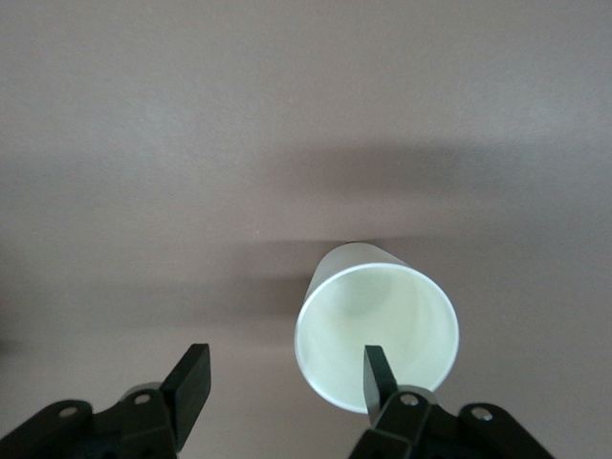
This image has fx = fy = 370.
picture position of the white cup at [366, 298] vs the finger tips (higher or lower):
Higher
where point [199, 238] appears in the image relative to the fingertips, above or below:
Above
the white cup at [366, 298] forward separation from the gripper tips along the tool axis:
8.9cm
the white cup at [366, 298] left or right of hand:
Right
